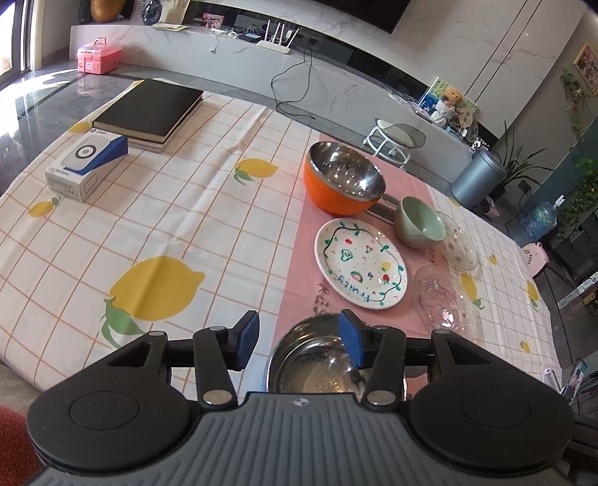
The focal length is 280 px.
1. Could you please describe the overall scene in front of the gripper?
A table in a living room is covered with a checked cloth, with several bowls and dishes on a pink strip and a book and a small box off to the left. Behind it there is a long white marble-patterned cabinet along the wall, with plants on the right. The black gripper's two blue-tipped fingers are visible at the bottom.
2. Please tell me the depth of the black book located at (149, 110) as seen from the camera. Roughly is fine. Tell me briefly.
Measured from the camera, the black book located at (149, 110) is 0.38 metres away.
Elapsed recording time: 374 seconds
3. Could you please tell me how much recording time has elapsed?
374 seconds
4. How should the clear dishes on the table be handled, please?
Grip them gently by the edge and set them down slowly, as they may be fragile.
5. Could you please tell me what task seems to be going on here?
The gripper seems to be about to pick up or arrange the dishes on the table.
